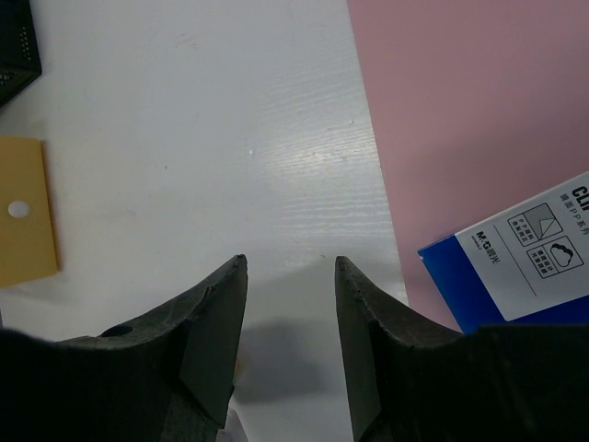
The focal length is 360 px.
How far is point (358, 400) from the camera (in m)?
0.09
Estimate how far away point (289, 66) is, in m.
0.26
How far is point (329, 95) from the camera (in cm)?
24.7
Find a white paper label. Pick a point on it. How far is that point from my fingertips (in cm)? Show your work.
Where the fingertips would meet: pixel (288, 264), depth ≈ 14.9 cm
White paper label: pixel (526, 252), depth ≈ 17.9 cm
Forward = object depth - fingertip depth = 17.9 - 14.9 = 3.0 cm
Right of the fingertips ≈ 11.8 cm
Down from the fingertips ≈ -0.2 cm
Distance = √(forward² + right² + down²) = √(3.0² + 11.8² + (-0.2)²) = 12.2 cm
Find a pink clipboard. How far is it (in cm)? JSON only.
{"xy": [477, 85], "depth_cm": 19.8}
